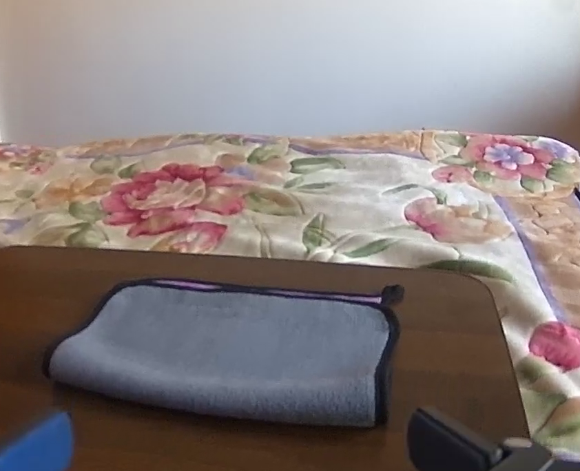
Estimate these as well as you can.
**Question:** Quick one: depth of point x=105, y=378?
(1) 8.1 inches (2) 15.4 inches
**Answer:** 2

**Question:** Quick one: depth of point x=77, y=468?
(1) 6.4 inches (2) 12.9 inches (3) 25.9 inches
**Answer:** 2

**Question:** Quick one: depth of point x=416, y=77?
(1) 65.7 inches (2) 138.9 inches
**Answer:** 1

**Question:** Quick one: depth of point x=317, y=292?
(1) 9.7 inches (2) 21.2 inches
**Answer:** 2

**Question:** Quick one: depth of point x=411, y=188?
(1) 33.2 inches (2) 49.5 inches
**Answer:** 1

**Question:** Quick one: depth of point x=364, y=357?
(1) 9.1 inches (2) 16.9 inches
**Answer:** 2

